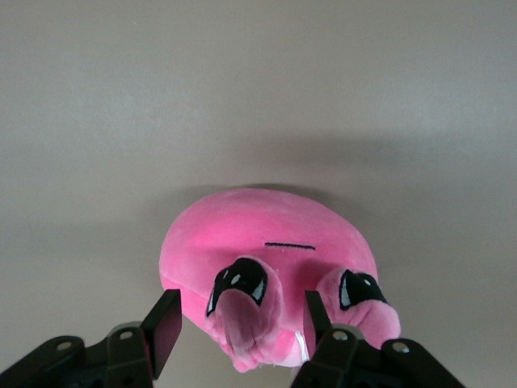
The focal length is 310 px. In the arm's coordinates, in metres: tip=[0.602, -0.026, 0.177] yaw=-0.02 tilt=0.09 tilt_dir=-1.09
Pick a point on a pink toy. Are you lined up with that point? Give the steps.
Pink toy: at (250, 280)
Where the gripper would land: (241, 315)
Error right in the picture: about 0.005 m
Error up in the picture: about 0.014 m
Picture right, in the arm's axes = (cos(yaw), sin(yaw)) = (cos(-0.02), sin(-0.02)) = (1.000, -0.020)
Picture up, in the arm's axes = (-sin(yaw), cos(yaw)) = (0.020, 1.000)
Move = error right * picture right + error up * picture up = 0.005 * (1.000, -0.020) + 0.014 * (0.020, 1.000) = (0.005, 0.014) m
Target = tip + move = (0.602, -0.026) + (0.005, 0.014) = (0.607, -0.012) m
Length of the move = sqrt(0.005^2 + 0.014^2) = 0.015 m
Lined up (within 0.02 m)? 0.015 < 0.02, so yes
